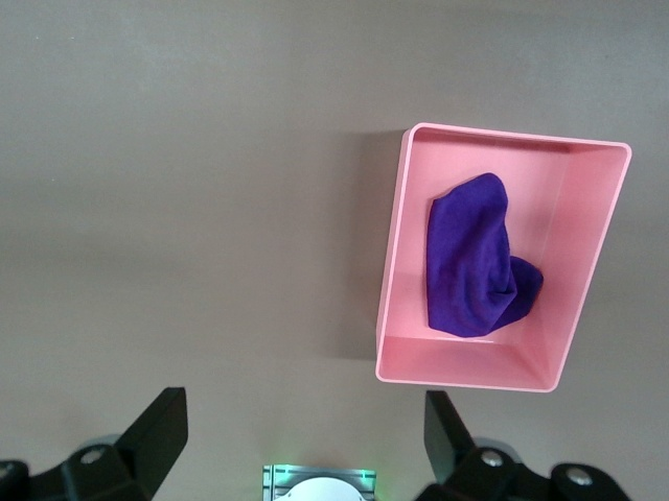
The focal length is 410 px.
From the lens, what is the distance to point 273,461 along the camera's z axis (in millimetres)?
695

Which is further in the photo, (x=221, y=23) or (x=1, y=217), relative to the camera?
(x=1, y=217)

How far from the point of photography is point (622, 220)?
0.555m

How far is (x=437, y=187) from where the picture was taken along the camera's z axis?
0.539 meters

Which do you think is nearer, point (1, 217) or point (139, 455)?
point (139, 455)

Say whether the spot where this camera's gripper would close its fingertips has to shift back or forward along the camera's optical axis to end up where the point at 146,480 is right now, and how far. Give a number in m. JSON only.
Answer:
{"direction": "back", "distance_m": 0.047}

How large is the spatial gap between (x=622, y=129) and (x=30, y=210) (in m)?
0.792

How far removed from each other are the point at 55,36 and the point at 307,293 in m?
0.447

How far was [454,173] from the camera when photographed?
533mm

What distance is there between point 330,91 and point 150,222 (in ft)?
0.983

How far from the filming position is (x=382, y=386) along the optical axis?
0.645 meters

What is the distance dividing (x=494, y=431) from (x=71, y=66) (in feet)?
2.671

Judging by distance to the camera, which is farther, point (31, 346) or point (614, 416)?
point (614, 416)

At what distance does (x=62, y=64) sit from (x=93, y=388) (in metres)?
0.478

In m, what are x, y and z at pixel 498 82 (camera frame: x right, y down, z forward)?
(0.199, -0.210, 0.497)

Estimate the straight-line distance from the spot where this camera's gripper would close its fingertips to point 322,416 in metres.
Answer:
0.543

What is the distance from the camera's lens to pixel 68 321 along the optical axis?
603 millimetres

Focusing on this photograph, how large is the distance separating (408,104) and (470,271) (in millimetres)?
234

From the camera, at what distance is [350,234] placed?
22.07 inches

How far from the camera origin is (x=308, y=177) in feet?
1.751

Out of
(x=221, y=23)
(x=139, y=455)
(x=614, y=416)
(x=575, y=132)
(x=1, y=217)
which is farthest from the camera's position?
(x=614, y=416)

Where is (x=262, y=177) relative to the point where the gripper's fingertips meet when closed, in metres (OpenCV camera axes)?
(-0.087, -0.158, 0.369)

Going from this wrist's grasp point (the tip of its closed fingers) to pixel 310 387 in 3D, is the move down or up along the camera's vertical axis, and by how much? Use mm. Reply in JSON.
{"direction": "down", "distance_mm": 157}

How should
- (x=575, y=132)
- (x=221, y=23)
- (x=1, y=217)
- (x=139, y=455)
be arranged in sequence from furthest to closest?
(x=1, y=217)
(x=575, y=132)
(x=221, y=23)
(x=139, y=455)

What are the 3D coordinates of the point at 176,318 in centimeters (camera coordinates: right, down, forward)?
(-24.0, 10.0, 60.1)

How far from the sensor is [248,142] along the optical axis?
0.518 metres

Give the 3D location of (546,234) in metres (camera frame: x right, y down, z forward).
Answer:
(0.291, -0.025, 0.561)
